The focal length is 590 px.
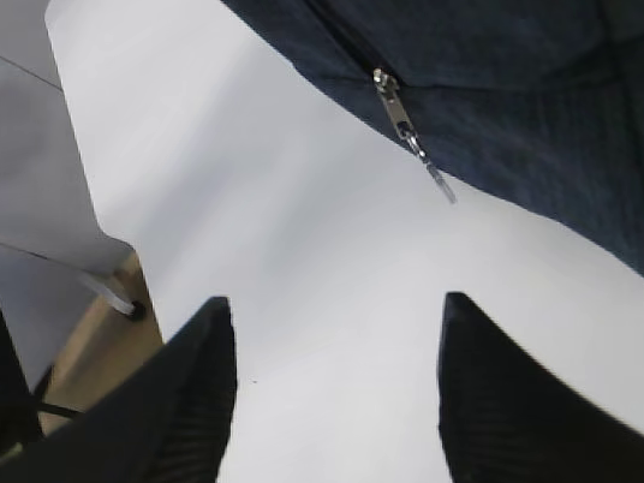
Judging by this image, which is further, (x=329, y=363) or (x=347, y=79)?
(x=329, y=363)

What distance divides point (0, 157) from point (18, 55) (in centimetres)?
23.9

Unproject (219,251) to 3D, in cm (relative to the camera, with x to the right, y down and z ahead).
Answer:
(-5.8, 0.6, 33.7)

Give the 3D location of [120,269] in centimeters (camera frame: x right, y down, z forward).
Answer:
(-54.7, 7.6, 163.4)

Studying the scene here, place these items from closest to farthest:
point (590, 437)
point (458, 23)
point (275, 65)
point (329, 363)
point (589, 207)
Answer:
point (590, 437), point (458, 23), point (589, 207), point (329, 363), point (275, 65)

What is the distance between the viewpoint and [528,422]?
7.6cm

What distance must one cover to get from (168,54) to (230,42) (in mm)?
76

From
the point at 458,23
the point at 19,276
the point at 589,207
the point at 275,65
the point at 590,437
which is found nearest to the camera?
the point at 590,437

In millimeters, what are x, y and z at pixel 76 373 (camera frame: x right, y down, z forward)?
(-665, 355, 1653)

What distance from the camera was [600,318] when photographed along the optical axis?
0.197 metres

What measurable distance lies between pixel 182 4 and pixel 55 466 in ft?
1.559

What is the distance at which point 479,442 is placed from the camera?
0.093 meters

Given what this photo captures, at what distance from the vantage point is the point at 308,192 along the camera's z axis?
30.8 cm

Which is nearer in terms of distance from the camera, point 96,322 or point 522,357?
point 522,357

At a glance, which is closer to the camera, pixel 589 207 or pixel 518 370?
pixel 518 370

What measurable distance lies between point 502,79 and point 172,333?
258mm

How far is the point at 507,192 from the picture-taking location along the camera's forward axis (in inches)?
7.74

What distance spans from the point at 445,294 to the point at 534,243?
0.040 metres

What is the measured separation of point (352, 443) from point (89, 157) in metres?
0.349

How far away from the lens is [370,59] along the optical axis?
0.152m

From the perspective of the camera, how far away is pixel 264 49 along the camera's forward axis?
15.01 inches

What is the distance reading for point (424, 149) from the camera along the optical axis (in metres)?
0.191

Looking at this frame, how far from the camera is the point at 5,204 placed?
132.6 cm
